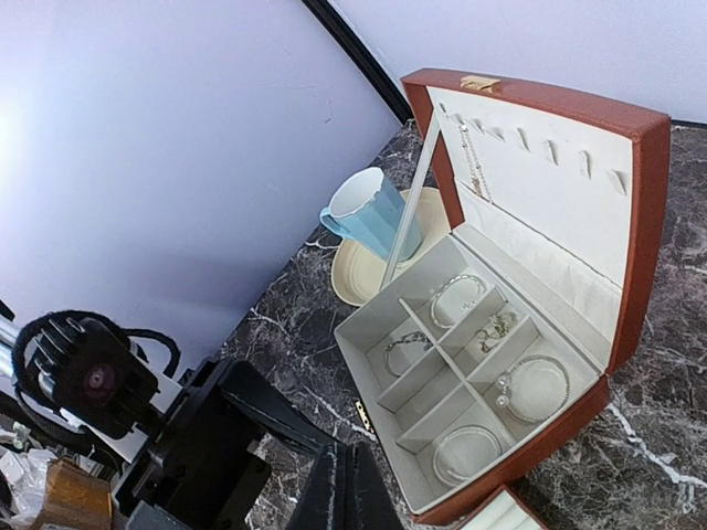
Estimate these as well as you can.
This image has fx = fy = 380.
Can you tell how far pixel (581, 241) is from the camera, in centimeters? About 20.8 centimeters
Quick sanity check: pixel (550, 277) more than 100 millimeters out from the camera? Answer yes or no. Yes
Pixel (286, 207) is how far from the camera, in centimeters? About 73.2 centimeters
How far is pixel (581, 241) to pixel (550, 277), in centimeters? About 5.9 centimeters
